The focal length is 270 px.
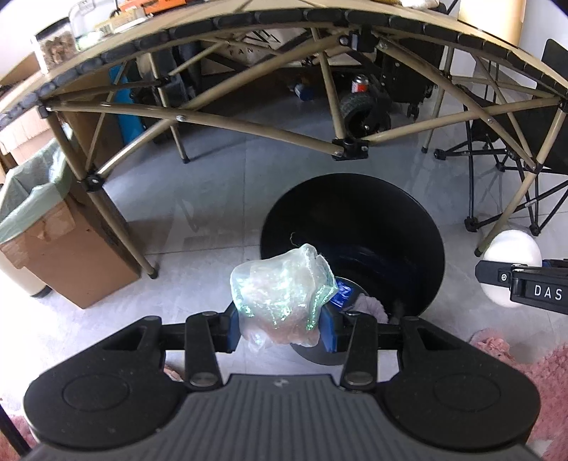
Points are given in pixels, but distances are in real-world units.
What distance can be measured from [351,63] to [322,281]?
30.29 inches

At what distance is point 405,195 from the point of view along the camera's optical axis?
0.322m

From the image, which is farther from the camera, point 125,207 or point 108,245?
point 125,207

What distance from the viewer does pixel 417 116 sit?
3.062 ft

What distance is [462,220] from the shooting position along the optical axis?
636 mm

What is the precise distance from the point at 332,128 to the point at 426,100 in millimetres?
626

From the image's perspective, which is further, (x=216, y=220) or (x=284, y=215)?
(x=216, y=220)

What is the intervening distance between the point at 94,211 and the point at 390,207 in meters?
0.546

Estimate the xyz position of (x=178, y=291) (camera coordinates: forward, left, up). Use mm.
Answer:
(563, 238, -123)

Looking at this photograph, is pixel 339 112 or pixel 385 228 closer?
pixel 339 112

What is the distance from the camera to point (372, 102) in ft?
2.297

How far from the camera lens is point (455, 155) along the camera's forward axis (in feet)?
2.203

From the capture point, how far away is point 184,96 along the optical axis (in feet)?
2.216

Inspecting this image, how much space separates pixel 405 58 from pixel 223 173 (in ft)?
2.141

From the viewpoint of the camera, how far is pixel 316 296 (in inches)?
5.09

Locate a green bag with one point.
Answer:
(37, 196)

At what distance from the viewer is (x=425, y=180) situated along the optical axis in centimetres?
72.7

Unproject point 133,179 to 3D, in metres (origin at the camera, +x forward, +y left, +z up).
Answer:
(0.808, 0.523, 0.202)
